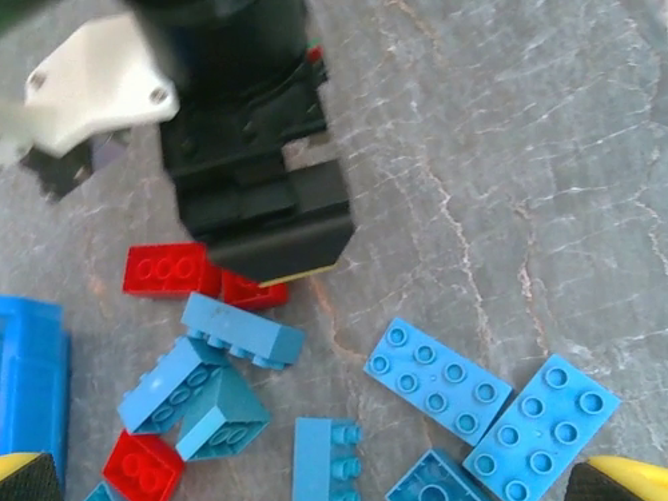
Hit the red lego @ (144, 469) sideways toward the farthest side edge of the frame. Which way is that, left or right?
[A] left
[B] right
[B]
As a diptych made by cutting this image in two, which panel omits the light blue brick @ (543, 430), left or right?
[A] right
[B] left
[B]
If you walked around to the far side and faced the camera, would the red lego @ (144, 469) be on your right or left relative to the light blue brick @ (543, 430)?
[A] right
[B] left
[A]
